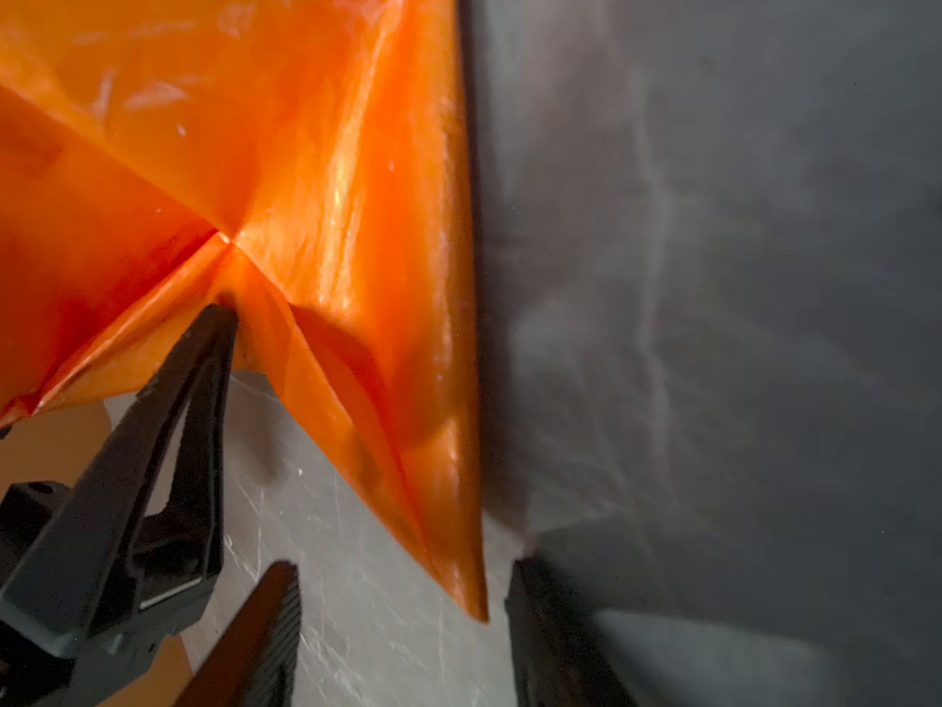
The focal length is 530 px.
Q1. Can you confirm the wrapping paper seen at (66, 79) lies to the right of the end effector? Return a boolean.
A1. False

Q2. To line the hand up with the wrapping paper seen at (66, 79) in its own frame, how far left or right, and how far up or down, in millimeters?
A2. 50 mm to the left, then 79 mm up

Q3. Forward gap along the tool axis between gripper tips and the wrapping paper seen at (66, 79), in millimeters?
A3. 19 mm

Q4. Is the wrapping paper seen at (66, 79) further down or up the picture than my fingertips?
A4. Up

